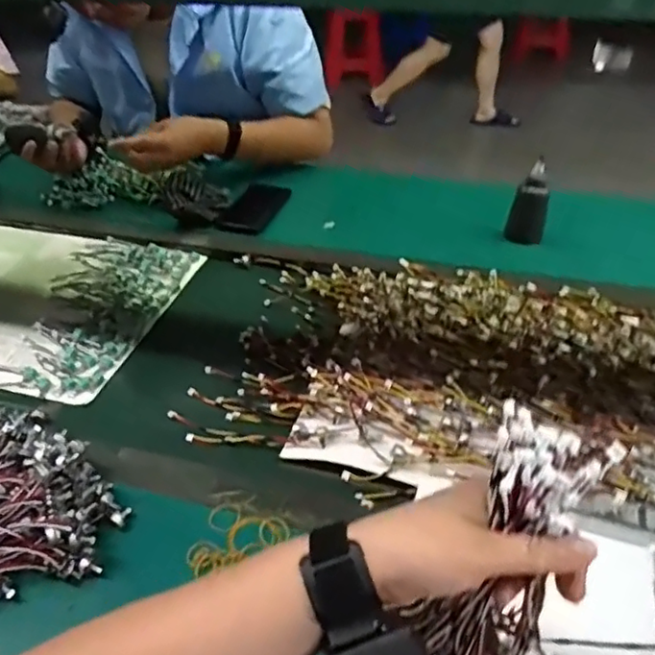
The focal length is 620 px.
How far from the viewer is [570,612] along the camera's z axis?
49.7 cm

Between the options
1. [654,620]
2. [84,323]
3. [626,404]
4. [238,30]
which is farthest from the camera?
[238,30]

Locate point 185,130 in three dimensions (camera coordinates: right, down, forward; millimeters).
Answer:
(-232, -320, 1002)

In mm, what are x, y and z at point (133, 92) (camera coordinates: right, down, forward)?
(-378, -455, 1195)

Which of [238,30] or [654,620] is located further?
[238,30]

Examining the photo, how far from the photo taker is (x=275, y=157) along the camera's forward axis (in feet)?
3.73

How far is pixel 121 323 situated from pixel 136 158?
0.33m

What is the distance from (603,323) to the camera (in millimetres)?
775

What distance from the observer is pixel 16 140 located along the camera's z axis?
981 millimetres

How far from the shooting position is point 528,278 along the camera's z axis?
0.86 metres

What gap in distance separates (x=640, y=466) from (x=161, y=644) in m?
0.48

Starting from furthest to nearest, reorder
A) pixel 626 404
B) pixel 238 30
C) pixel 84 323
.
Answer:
pixel 238 30 → pixel 84 323 → pixel 626 404

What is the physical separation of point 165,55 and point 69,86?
0.803 ft

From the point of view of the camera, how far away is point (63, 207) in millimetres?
1068

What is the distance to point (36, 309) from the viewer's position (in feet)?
2.82

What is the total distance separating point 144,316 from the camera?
0.83 meters

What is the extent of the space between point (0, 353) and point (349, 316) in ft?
1.50

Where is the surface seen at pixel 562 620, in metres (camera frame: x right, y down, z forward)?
(0.187, 0.235, 0.494)

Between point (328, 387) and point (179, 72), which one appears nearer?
point (328, 387)

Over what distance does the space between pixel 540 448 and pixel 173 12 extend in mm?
1024

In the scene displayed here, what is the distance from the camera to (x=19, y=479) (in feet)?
1.73

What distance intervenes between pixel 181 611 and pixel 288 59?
98.0cm

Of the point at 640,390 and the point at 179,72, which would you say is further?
the point at 179,72
